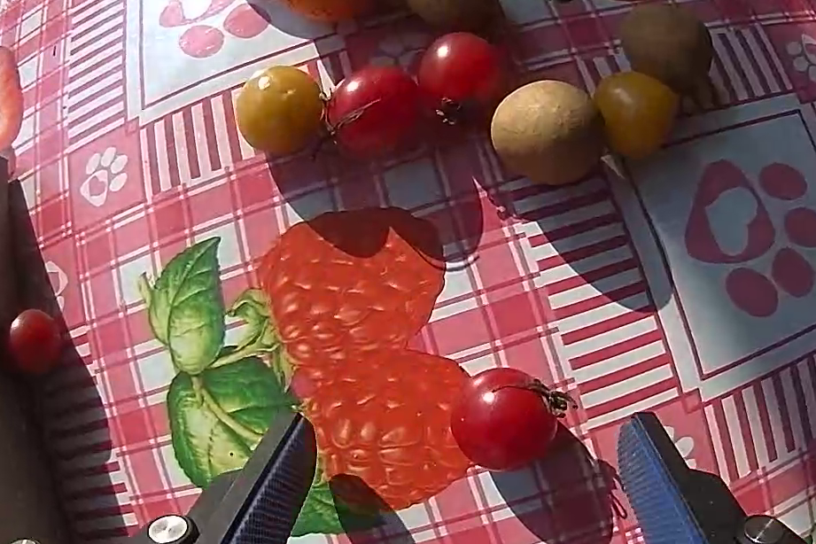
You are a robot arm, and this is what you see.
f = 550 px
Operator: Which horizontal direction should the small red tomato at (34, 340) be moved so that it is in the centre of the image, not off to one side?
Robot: right
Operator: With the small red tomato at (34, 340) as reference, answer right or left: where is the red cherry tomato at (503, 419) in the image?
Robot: right
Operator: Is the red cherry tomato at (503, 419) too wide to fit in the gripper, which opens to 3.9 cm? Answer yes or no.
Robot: No.
